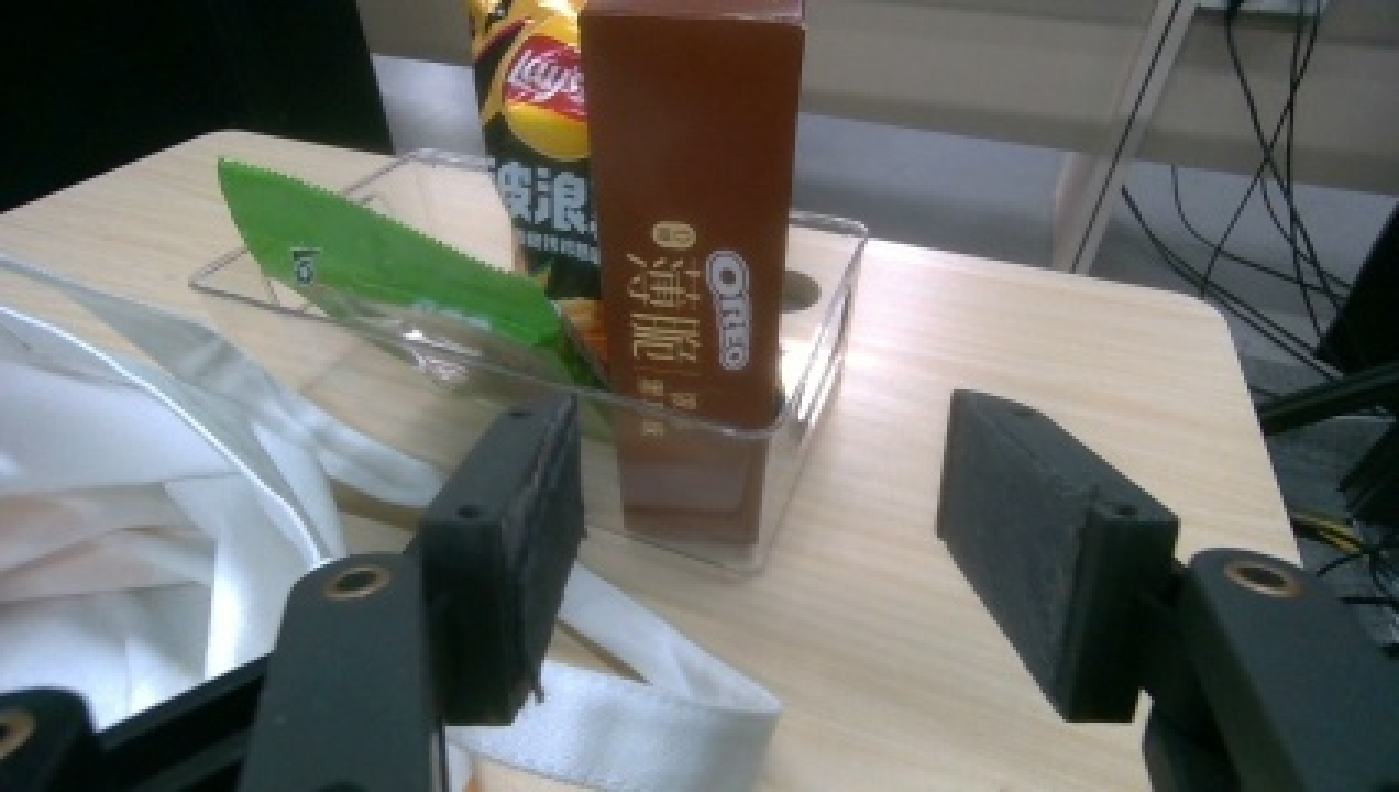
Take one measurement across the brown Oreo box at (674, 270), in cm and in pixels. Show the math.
Real size ≈ 5.2 cm
Edges: (602, 270), (783, 270)
Size in the image = 783 - 602 = 181 px
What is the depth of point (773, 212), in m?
0.19
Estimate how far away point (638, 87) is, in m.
0.17
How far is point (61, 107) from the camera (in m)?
1.11
